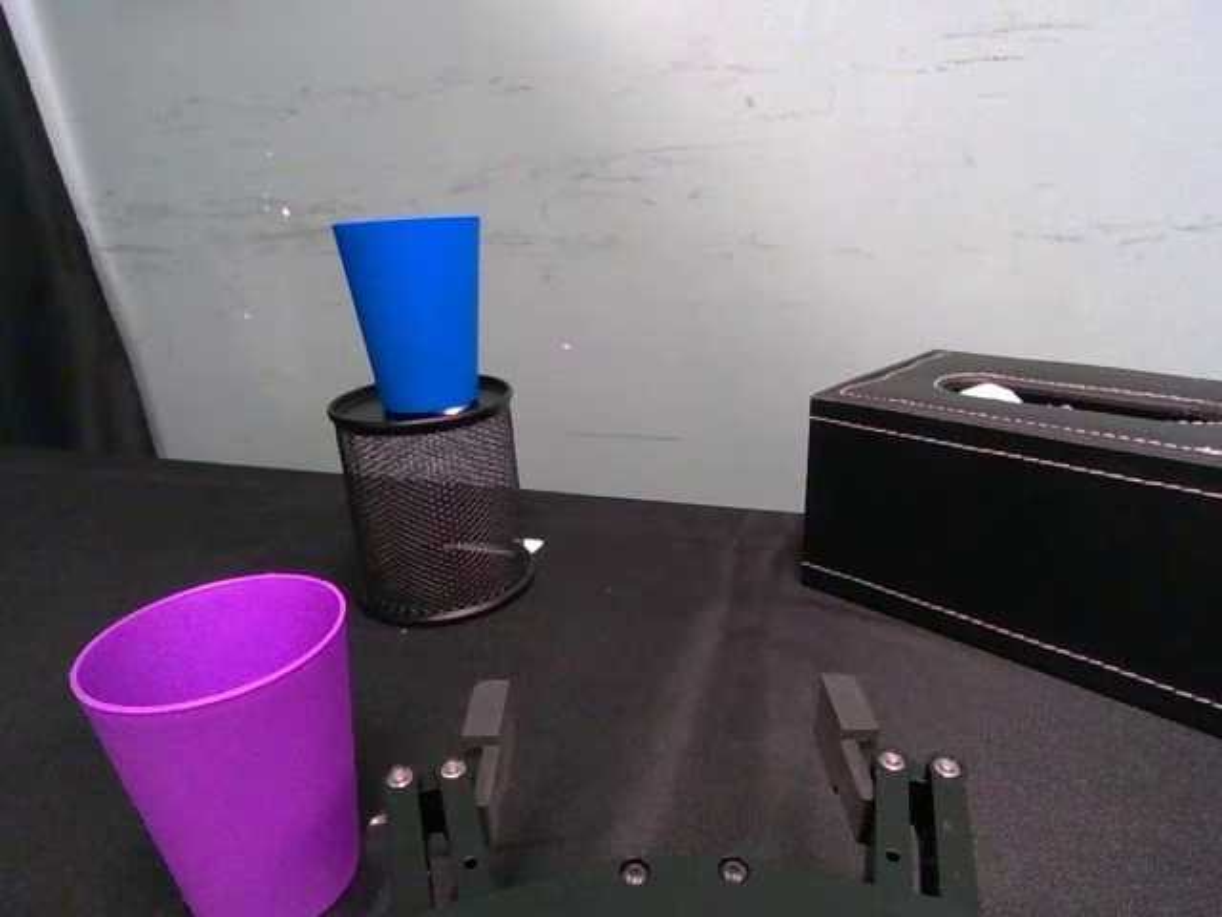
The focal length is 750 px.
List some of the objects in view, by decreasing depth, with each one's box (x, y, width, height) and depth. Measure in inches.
- black mesh pen holder: [328, 376, 205, 249]; 13.0 in
- blue cup: [332, 216, 147, 199]; 12.2 in
- black leather tissue box: [802, 352, 420, 384]; 10.8 in
- purple cup: [69, 573, 290, 344]; 6.3 in

